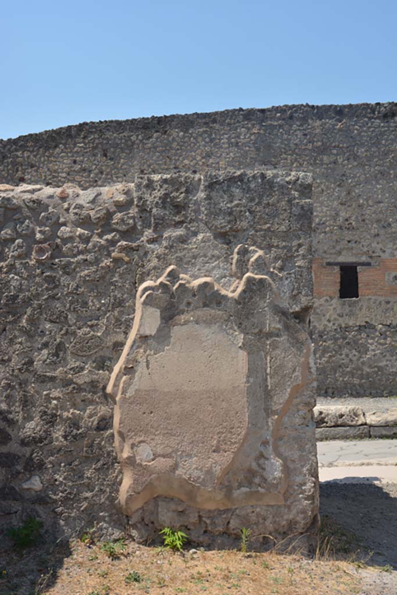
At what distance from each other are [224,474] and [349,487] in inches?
89.1

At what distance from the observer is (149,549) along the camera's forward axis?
128 inches

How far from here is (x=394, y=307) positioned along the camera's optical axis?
1106 centimetres

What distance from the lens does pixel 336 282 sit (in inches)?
440

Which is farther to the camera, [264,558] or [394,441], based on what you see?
[394,441]

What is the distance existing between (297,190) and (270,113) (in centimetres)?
822

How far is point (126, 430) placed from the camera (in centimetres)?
327

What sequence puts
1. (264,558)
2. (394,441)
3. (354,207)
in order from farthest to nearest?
(354,207) > (394,441) > (264,558)

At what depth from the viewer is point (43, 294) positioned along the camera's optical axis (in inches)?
136

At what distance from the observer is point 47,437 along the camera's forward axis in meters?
3.37

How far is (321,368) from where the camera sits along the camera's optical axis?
11.1 m

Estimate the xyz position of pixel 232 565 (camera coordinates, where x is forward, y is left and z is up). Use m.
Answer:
(3.12, -0.17, -1.37)

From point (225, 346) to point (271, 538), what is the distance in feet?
3.47

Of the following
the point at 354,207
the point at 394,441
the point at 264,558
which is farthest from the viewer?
the point at 354,207

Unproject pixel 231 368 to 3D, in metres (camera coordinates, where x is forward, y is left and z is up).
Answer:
(3.25, -0.17, -0.38)

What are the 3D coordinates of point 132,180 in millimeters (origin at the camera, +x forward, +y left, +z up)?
(11461, 1233, 2188)

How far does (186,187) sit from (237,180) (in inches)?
11.3

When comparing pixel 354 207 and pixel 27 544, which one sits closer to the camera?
pixel 27 544

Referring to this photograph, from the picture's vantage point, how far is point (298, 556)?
10.7 feet

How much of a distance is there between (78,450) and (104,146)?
8.98m

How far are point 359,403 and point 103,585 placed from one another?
832cm

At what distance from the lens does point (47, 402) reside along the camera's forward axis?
340 cm

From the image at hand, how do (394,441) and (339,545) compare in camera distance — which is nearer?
(339,545)
